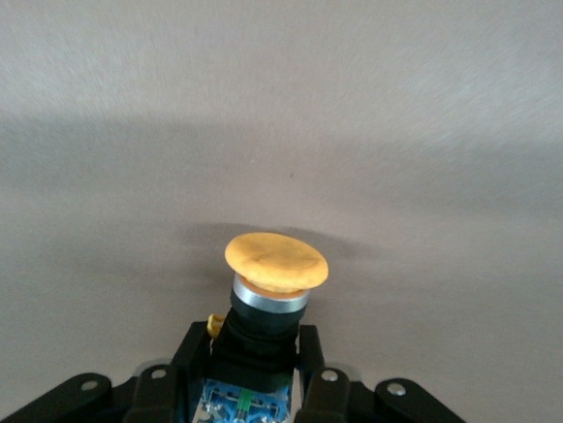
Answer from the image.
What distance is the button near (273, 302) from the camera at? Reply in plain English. The camera sees the button near (273, 302) at a depth of 12.8 cm.
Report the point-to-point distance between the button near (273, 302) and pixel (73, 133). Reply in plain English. The 3D distance between the button near (273, 302) and pixel (73, 133) comes to 11.8 cm.
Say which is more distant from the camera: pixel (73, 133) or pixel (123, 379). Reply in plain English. Checking pixel (73, 133) against pixel (123, 379), the farther from the camera turns out to be pixel (123, 379).
